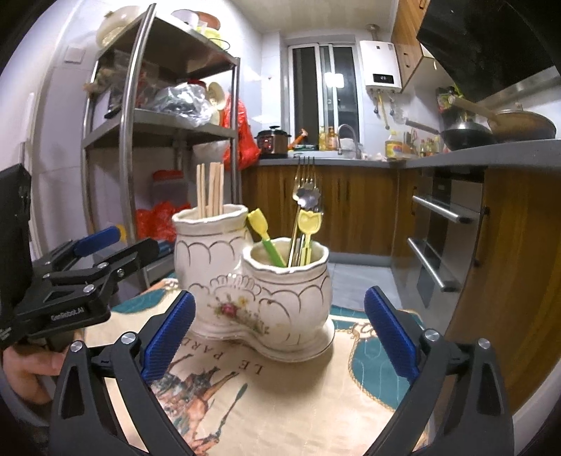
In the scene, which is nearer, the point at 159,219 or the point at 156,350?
the point at 156,350

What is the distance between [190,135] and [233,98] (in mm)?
252

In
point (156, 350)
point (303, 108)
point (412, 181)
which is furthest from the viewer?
point (303, 108)

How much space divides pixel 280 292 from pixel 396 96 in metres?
2.201

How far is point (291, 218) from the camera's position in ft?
5.438

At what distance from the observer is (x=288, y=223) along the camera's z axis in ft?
5.494

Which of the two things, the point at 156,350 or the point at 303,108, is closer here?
the point at 156,350

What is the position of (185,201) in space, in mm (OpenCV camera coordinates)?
(-432, -140, 907)

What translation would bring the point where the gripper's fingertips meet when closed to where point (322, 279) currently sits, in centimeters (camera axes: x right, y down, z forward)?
(3.5, 0.5, 5.5)

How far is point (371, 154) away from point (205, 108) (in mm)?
1644

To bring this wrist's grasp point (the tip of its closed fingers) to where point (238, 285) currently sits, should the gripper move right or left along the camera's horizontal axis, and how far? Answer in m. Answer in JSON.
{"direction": "left", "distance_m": 0.040}

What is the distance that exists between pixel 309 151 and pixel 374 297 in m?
2.105

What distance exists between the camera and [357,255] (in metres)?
1.572

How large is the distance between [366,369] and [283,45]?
2653 millimetres

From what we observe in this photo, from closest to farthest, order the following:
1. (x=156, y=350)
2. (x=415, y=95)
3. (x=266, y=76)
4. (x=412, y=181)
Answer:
(x=156, y=350) < (x=412, y=181) < (x=415, y=95) < (x=266, y=76)

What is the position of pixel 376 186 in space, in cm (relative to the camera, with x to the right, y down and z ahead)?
(67.0, -32.4, 139.6)

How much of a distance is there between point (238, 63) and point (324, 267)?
103.5 cm

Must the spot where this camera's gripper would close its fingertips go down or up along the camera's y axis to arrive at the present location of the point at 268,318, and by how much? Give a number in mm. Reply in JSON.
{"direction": "down", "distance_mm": 38}

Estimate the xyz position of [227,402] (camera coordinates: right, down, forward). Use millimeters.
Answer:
(-50, 157, 150)

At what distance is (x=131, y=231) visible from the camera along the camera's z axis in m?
0.452

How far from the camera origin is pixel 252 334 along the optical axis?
21.0cm

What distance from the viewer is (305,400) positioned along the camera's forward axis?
0.155 m

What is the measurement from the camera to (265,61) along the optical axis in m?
1.720

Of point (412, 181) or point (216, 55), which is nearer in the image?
point (216, 55)

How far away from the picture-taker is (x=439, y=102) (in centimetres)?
111.4

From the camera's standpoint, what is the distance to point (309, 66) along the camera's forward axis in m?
1.851

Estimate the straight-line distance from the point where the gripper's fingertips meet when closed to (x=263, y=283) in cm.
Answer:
5.0
